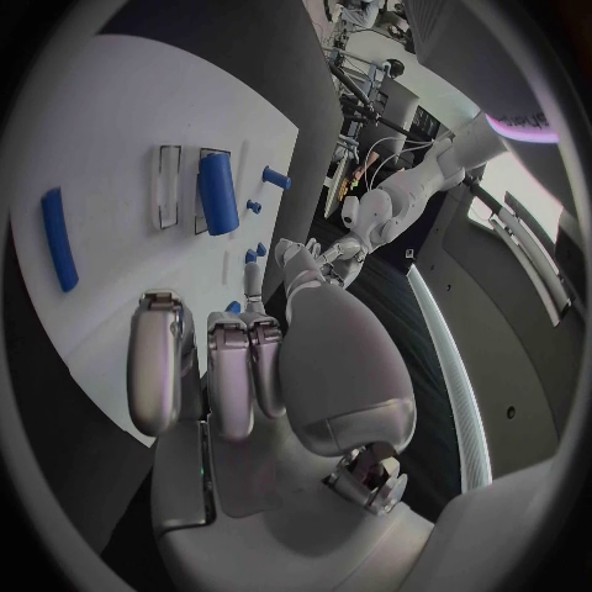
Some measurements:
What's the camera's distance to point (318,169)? Its depth is about 50.3 centimeters.
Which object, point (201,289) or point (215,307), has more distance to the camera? Point (215,307) lies farther out.
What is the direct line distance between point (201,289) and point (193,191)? Just about 11.8 centimeters.
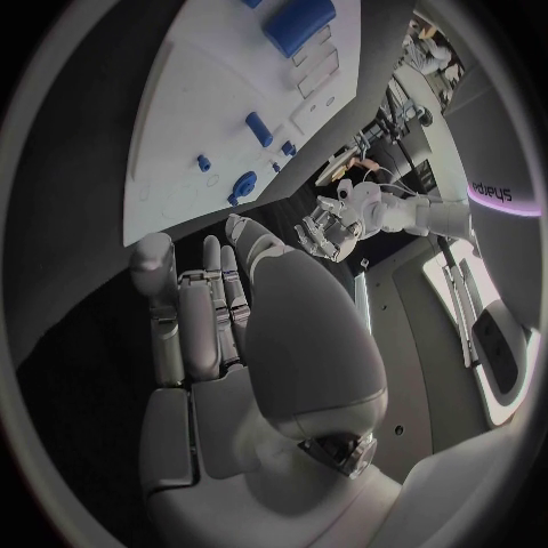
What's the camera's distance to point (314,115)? Its depth is about 23.9 centimeters.
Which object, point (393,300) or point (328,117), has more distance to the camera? Point (393,300) lies farther out.
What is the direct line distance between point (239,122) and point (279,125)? Just about 9.3 centimeters.
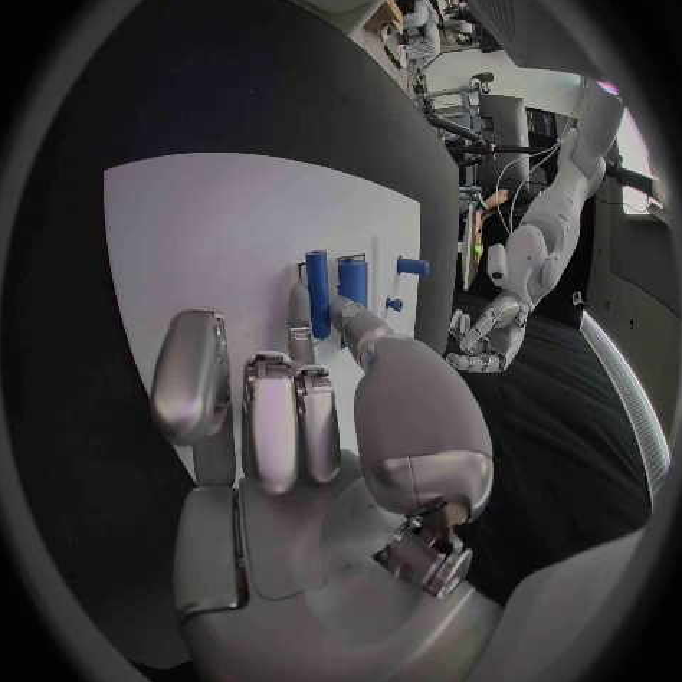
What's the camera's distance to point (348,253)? Its depth is about 18.4 centimeters.
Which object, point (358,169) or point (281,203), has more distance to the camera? Point (358,169) lies farther out.
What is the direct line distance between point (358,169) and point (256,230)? Just about 13.0 centimeters.
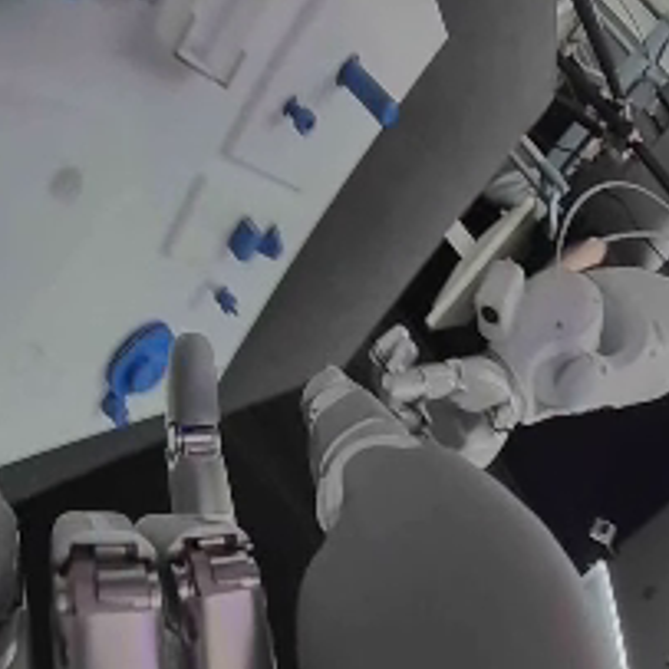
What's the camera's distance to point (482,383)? Its depth is about 40.8 centimeters.
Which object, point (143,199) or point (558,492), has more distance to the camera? Point (558,492) lies farther out.
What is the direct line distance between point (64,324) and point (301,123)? Just about 17.5 centimeters.
